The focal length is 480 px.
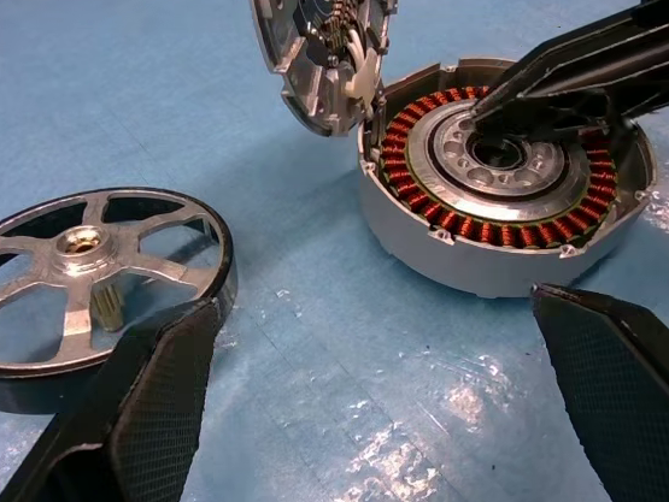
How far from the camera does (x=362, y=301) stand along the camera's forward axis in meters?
0.164

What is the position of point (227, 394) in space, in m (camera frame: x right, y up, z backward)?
(-0.033, -0.044, -0.144)

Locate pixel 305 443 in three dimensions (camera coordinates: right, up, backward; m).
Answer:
(-0.008, -0.055, -0.136)

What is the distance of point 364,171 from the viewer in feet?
0.499

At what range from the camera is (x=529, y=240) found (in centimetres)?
13.8

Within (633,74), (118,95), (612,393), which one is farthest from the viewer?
(118,95)

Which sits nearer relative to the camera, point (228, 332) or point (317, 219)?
point (228, 332)

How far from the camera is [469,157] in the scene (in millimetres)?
152

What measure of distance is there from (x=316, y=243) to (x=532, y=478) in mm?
101

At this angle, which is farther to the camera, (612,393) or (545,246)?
(545,246)

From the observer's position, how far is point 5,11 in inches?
10.15

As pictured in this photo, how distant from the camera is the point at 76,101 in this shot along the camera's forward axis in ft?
0.719

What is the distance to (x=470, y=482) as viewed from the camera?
129 millimetres

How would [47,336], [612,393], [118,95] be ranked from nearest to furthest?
[612,393], [47,336], [118,95]

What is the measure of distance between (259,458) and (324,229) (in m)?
0.084

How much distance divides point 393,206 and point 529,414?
0.073m

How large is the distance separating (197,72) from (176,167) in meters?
0.063

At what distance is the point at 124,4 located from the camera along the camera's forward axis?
0.863 feet

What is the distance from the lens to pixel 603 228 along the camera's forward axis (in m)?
0.147

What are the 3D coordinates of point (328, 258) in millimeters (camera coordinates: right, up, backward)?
(-2, -3, -175)

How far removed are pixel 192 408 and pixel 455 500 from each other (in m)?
0.080

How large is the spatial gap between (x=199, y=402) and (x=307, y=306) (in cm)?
7.6

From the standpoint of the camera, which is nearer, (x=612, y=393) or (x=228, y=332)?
(x=612, y=393)
